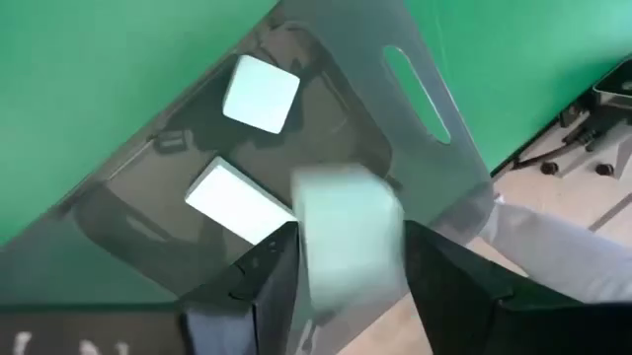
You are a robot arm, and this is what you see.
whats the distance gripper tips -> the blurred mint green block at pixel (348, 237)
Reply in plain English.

roughly 1.7 centimeters

